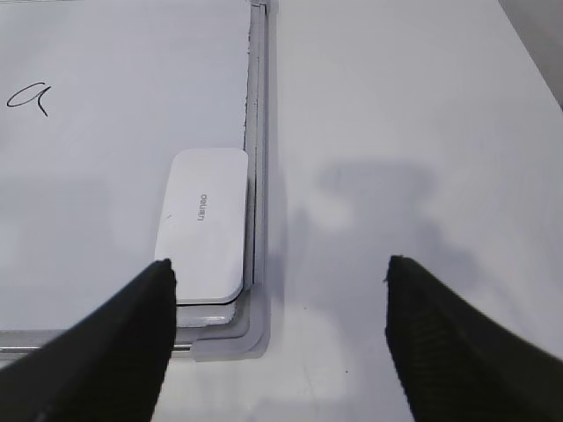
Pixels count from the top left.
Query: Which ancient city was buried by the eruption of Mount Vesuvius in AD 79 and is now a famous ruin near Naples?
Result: The city was Pompeii.
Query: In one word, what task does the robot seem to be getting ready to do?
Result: Erasing
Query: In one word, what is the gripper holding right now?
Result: Nothing
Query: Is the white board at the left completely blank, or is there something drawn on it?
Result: It is mostly blank but has a small black mark drawn on it.
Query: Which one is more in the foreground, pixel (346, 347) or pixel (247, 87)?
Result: pixel (346, 347)
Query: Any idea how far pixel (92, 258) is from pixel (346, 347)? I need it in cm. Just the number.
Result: 20.0
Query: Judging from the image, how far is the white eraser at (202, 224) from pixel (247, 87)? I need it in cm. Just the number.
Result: 18.7
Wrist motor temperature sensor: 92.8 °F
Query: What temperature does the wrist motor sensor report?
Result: The wrist motor sensor reports 92.8 °F.
